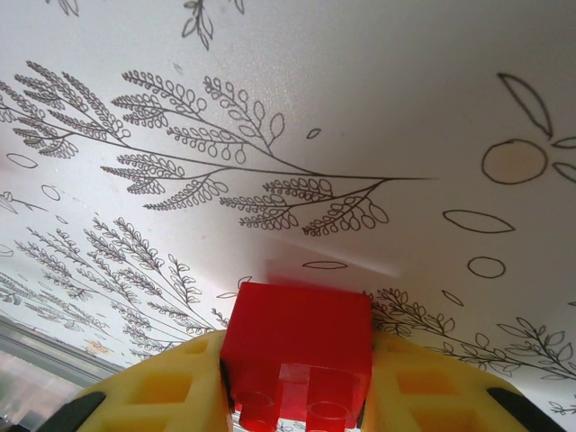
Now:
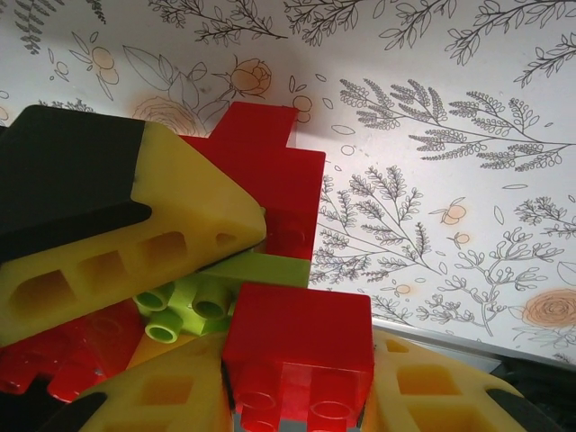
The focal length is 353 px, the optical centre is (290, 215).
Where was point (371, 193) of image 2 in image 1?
[124, 259]
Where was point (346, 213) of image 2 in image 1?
[118, 284]
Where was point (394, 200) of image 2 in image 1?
[158, 271]
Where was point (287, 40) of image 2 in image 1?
out of view
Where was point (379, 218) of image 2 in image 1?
[159, 295]
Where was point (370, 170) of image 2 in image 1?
[97, 224]
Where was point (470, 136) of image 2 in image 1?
[186, 165]
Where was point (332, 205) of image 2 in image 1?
[96, 271]
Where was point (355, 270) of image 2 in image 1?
hidden
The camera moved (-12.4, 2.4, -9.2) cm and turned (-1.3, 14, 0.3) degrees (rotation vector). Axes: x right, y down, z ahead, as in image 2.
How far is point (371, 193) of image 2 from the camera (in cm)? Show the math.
Same point in image 1: (124, 259)
Lens distortion: small
Corrected for the turn = (124, 259) rotated by (1.3, -14, -0.3) degrees = (3, 259)
Shift in x = 3 - 371 = -368 px
Pixels from centre = 3 - 290 = -287 px
Depth = (focal length * move right - pixels from centre * move ahead) / shift = (353 * (-12.4) - (-287) * (-9.2)) / (-368) = (-4377.2 - 2640.4) / (-368) = -7017.6 / (-368) = 19.1 cm
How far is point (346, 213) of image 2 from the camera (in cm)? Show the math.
Same point in image 1: (118, 284)
Lens distortion: small
Corrected for the turn = (118, 284) rotated by (1.3, -14, -0.3) degrees = (-4, 288)
Shift in x = -4 - 346 = -350 px
Pixels from centre = -4 - 290 = -294 px
Depth = (focal length * move right - pixels from centre * move ahead) / shift = (353 * (-12.4) - (-294) * (-9.2)) / (-350) = (-4377.2 - 2704.8) / (-350) = -7082 / (-350) = 20.2 cm
